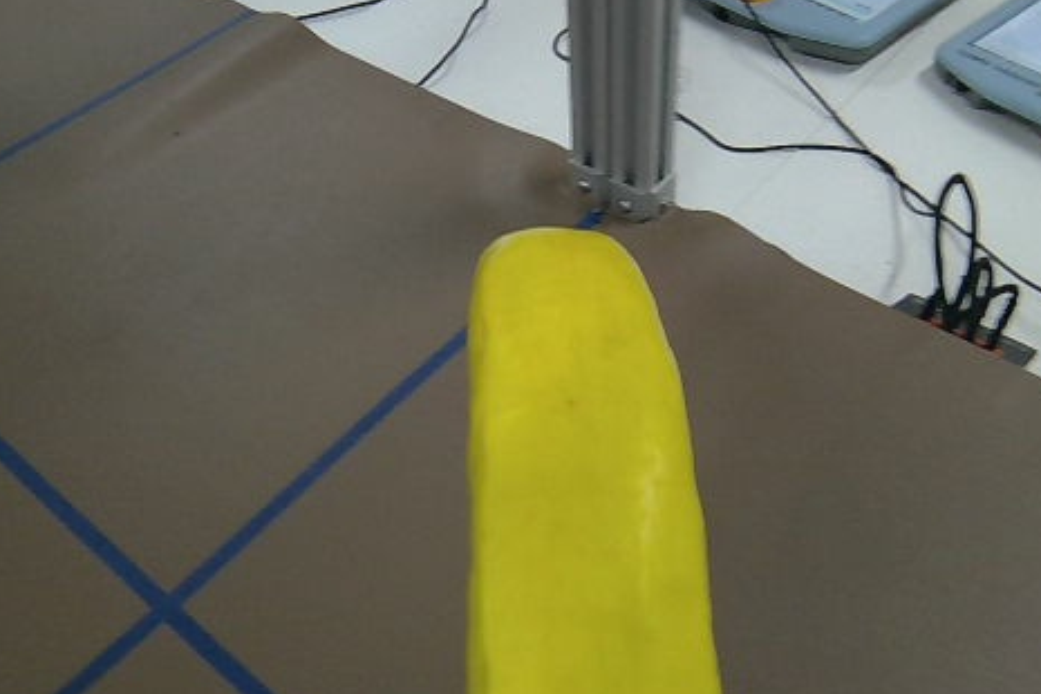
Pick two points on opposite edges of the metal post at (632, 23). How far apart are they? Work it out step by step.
Physical size ≈ 6.0 cm
Edges: (569, 23), (674, 23)
Size in the image = 674 - 569 = 105 px
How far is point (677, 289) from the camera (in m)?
0.64
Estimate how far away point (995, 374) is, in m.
0.58
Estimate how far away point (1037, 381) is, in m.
0.58
